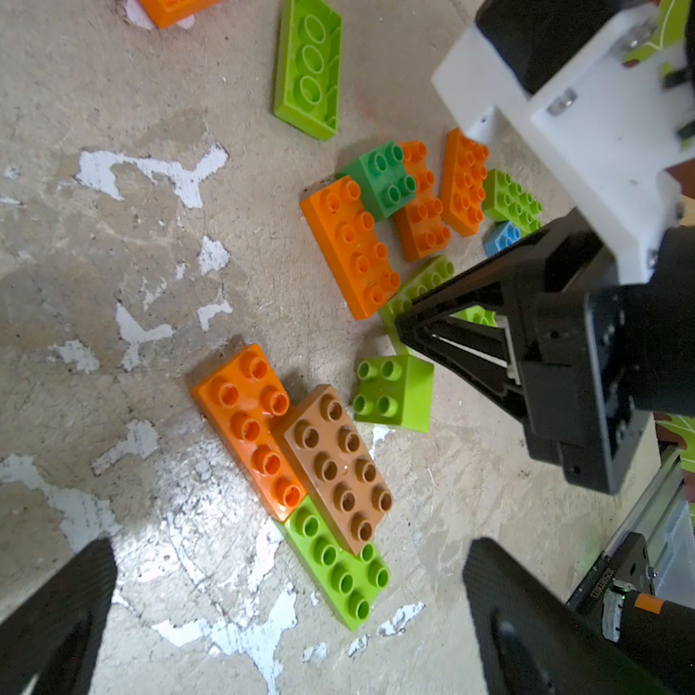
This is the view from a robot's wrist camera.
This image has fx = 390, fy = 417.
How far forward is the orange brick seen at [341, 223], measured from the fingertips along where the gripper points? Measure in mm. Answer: Around 137 millimeters.
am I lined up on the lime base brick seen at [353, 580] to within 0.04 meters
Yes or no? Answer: No.
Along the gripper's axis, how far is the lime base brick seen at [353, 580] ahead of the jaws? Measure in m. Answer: Around 0.047 meters.
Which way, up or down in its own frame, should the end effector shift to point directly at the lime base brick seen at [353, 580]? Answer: Down.
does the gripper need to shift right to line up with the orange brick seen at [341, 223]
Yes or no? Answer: Yes.
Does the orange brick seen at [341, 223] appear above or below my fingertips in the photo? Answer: Above.
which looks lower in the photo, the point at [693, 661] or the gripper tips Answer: The point at [693, 661].
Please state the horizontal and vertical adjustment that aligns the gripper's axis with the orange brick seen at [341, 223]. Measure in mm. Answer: Right 23 millimeters; up 49 millimeters.
